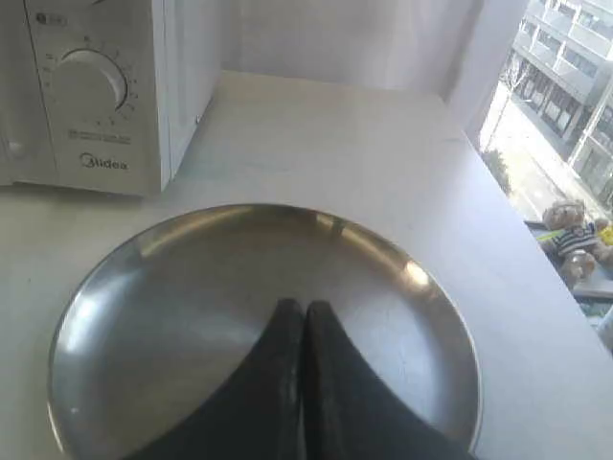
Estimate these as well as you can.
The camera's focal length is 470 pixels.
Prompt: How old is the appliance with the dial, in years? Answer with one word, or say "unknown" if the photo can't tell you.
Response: Unknown

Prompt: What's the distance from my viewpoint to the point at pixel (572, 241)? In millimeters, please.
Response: 1597

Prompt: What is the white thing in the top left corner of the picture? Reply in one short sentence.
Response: It looks like a Midea microwave with a round dial.

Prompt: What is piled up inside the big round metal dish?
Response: Nothing is piled in it; the round metal dish is empty.

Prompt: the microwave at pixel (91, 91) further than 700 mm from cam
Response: no

